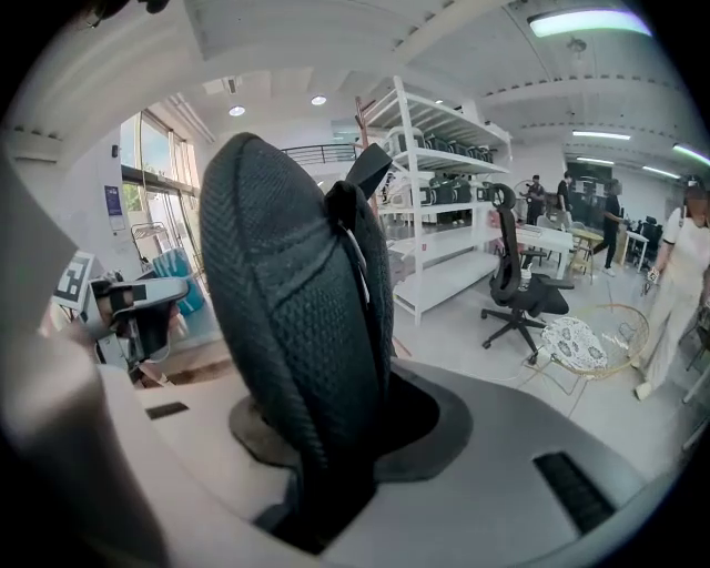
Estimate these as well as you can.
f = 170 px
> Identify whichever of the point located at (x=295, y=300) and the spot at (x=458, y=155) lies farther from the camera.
the spot at (x=458, y=155)
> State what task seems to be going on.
A gripper seems to be holding or handling a dark fabric item that looks like a shoe.
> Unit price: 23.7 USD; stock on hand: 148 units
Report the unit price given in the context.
23.7 USD
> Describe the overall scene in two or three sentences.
A fisheye view shows a dark, textured fabric item that looks like a shoe standing upright close to the camera, above a pale grey surface. Behind it is a bright white workshop or office with metal shelving, an office chair and a round wire-framed chair. Several people are standing or walking on the right, and tall windows let in daylight on the left.
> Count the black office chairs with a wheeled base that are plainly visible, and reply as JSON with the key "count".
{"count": 1}
